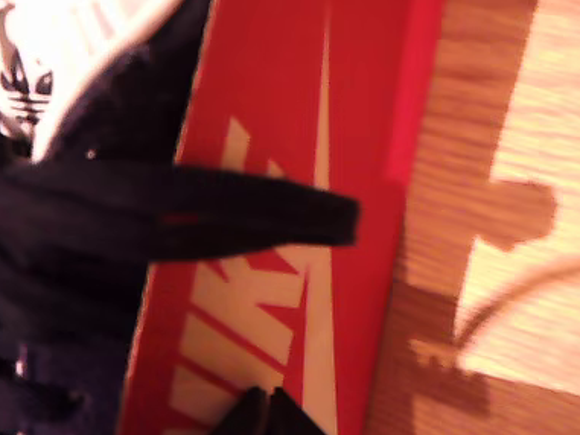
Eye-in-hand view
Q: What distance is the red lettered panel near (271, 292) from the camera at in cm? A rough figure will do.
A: About 13 cm.
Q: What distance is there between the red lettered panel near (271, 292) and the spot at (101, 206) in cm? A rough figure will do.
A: About 4 cm.
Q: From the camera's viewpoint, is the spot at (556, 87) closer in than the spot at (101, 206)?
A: No.
